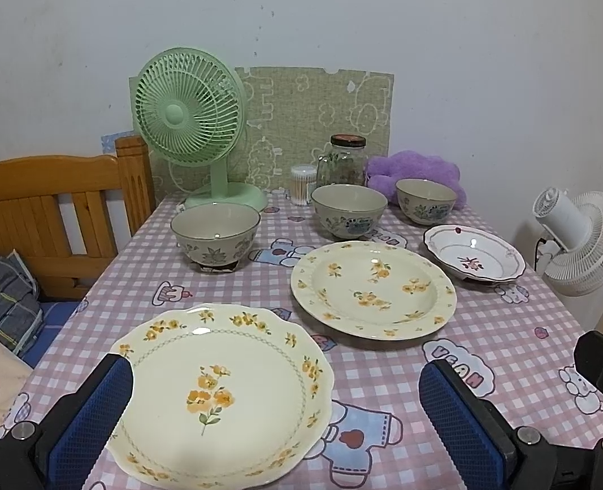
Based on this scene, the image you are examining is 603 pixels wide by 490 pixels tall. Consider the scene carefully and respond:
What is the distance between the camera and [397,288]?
1.471ft

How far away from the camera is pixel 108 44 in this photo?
1.995ft

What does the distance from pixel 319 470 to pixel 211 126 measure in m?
0.49

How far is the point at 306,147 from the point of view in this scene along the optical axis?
759 mm

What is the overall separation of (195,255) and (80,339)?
0.611ft

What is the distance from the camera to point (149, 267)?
1.584 ft

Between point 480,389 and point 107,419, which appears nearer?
point 107,419

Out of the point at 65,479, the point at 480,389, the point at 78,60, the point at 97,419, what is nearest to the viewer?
the point at 65,479

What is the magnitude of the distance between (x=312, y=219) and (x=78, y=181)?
59.2cm

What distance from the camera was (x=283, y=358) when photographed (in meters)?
0.32

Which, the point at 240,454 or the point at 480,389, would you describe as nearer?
the point at 240,454

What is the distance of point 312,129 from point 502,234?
60.6 cm

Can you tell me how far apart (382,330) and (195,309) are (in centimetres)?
19.7

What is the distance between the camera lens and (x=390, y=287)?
0.45 m

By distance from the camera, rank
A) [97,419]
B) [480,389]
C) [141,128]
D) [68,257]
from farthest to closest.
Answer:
[68,257] > [141,128] > [480,389] > [97,419]

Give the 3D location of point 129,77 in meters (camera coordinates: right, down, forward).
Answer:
(-0.383, -0.386, 0.653)

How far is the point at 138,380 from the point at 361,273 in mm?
316

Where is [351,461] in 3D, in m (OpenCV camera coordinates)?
(0.043, 0.174, 0.240)

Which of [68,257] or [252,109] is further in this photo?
[68,257]

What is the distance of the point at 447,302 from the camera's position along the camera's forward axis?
38.0 cm

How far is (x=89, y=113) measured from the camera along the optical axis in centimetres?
68.1

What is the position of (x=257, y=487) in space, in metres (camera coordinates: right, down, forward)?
(-0.030, 0.183, 0.215)

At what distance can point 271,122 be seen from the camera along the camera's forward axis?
730 mm
